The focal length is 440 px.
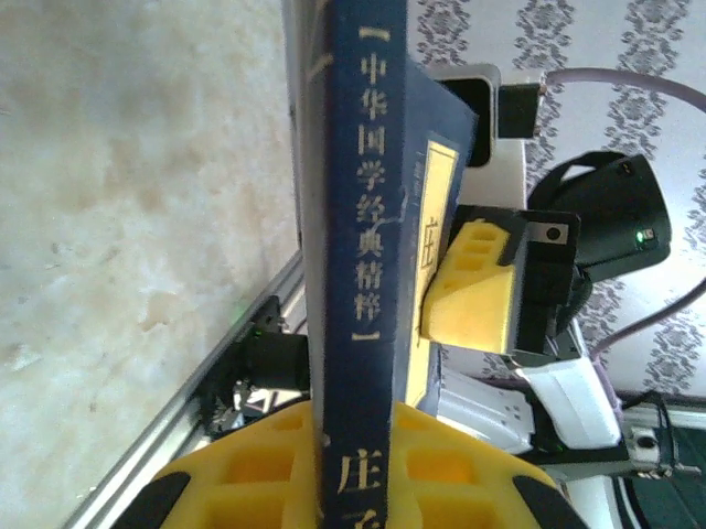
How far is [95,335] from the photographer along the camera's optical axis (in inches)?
10.02

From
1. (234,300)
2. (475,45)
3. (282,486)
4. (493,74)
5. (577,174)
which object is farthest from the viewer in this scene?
(475,45)

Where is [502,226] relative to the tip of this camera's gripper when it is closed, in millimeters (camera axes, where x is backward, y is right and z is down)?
(-88, 65, -52)

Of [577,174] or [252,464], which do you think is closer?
[252,464]

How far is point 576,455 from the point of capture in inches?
17.65

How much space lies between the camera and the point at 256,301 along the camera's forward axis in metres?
0.504

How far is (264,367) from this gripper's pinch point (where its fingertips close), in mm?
365

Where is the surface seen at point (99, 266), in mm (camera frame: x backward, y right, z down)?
(-256, -146, -1)

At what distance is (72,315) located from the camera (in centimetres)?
23.7

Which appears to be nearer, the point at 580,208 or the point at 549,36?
the point at 580,208

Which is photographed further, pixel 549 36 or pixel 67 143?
pixel 549 36

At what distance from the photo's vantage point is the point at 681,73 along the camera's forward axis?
0.570 m

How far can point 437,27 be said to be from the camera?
0.603 m

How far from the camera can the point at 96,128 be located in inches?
9.82

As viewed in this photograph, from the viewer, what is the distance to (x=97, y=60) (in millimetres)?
247

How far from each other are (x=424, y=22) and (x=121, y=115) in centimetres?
48.6

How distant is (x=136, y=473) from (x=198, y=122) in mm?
271

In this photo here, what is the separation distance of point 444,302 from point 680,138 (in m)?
0.650

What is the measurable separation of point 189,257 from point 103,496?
6.95 inches

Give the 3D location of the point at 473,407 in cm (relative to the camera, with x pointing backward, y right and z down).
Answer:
(-45.2, 13.4, 14.5)

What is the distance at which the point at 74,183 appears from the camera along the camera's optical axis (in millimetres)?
235

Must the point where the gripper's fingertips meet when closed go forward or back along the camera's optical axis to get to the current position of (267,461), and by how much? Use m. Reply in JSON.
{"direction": "back", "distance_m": 0.022}

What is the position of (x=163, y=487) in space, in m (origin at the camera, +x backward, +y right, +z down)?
(-0.060, -0.026, 0.031)

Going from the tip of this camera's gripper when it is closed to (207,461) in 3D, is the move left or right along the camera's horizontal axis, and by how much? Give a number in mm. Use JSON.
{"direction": "left", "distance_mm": 23}

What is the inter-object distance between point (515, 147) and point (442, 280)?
8.4 centimetres

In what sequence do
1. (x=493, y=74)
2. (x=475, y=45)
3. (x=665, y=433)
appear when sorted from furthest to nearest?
(x=475, y=45)
(x=665, y=433)
(x=493, y=74)

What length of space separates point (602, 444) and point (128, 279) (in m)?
0.462
